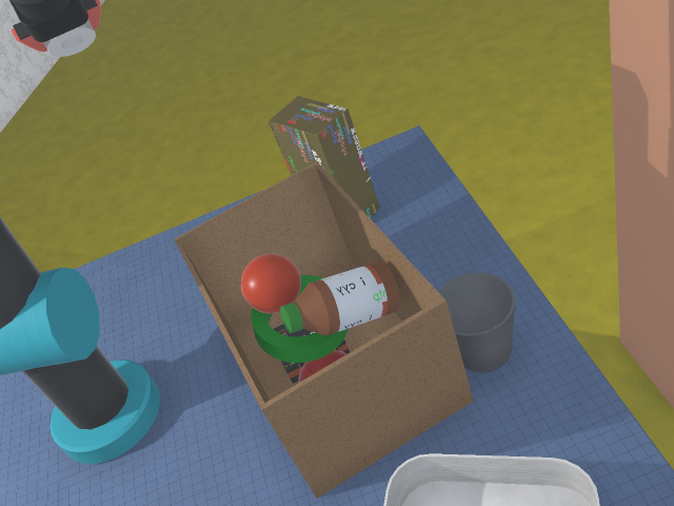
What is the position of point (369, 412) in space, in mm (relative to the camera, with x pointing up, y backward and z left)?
(-160, -741, -32)

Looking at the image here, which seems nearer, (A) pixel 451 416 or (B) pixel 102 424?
(A) pixel 451 416

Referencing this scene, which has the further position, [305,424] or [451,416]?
[451,416]

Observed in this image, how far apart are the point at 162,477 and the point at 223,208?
47.6 centimetres

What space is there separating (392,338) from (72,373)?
15.03 inches

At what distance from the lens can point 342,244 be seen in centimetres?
100.5

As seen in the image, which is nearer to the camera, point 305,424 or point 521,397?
point 305,424

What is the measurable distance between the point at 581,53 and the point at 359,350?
228.8 centimetres

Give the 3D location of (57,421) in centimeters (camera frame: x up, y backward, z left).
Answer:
(-20.9, -91.9, 34.9)

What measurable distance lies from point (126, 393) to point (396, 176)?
0.505m

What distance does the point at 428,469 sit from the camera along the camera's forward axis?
29.10 inches

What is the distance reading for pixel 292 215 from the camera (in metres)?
0.941

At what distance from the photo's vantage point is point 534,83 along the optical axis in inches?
102.23

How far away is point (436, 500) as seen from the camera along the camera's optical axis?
2.429 feet

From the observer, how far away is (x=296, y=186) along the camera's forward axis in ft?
3.014

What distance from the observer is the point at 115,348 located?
3.395 feet

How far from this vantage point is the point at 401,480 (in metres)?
0.731

